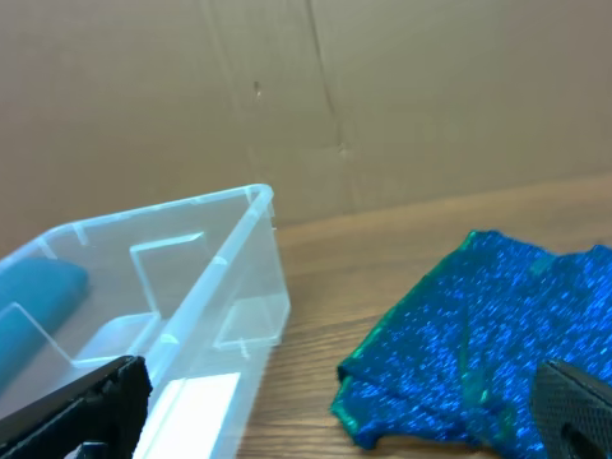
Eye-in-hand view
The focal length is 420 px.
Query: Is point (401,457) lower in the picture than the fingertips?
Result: Yes.
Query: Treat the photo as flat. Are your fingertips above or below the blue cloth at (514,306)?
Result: Below.
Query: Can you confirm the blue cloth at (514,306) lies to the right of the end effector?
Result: Yes.
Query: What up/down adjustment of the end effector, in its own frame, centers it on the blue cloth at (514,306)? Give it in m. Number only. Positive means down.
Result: 0.117
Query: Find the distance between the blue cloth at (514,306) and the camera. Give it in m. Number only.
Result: 0.319
